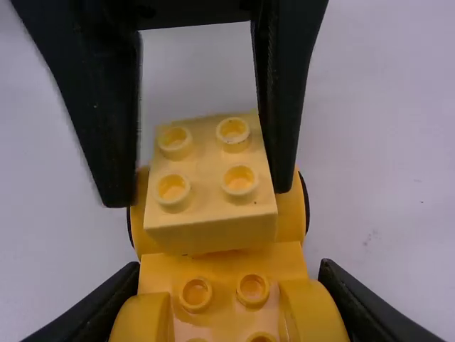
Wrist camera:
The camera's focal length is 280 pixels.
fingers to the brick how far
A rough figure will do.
around 4 cm

